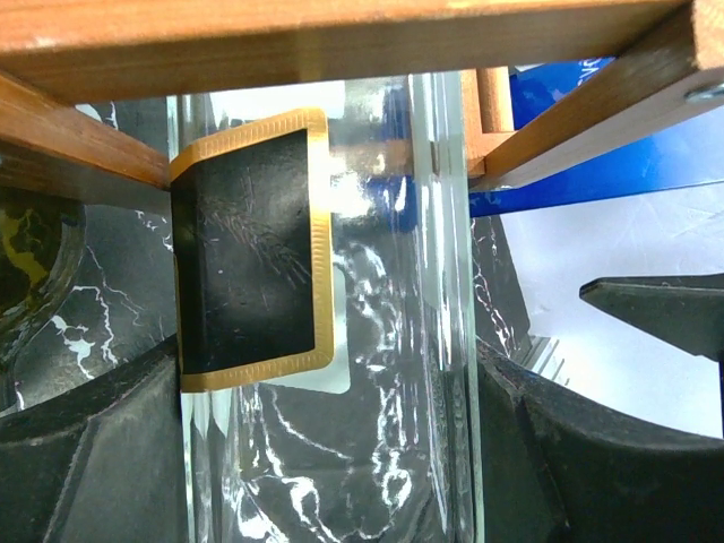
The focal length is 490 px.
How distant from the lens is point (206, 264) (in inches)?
3.94

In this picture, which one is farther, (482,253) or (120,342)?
(482,253)

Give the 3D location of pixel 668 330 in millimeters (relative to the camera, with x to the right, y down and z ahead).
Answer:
(132, 26, 215)

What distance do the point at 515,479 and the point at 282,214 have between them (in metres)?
0.069

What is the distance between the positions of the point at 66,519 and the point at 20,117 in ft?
0.185

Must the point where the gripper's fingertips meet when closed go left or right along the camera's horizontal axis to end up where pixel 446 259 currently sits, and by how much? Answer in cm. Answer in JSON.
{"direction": "right", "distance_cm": 2.8}

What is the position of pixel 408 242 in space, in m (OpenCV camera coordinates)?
(0.010, -0.006, 0.108)

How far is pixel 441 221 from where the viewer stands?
4.32 inches

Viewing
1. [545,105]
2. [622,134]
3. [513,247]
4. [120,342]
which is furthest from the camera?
[513,247]

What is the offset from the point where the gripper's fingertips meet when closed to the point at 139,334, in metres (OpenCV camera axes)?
(-0.098, 0.011, 0.083)

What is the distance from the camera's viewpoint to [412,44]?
0.233 feet

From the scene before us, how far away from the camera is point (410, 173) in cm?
10.9

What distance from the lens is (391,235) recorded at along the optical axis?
4.21 inches

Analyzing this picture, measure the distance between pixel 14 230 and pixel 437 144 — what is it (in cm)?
9.8

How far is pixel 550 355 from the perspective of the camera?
0.600 metres

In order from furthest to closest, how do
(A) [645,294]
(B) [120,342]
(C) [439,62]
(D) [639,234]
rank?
1. (D) [639,234]
2. (B) [120,342]
3. (A) [645,294]
4. (C) [439,62]

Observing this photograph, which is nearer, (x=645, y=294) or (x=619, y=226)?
(x=645, y=294)

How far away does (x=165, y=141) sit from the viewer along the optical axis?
244 millimetres

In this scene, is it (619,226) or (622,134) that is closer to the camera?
(622,134)

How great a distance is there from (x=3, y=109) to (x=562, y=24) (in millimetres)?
77

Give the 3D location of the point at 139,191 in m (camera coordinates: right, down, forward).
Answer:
(-0.050, -0.018, 0.108)

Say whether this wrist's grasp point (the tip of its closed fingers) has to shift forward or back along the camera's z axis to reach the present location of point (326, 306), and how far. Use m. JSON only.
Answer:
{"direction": "back", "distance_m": 0.051}

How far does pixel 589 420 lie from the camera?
0.255ft

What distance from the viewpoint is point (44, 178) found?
0.275 ft

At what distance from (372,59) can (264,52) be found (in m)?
0.016

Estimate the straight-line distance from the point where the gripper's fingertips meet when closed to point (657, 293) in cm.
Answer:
13.5

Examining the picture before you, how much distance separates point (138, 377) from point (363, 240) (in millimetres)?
54
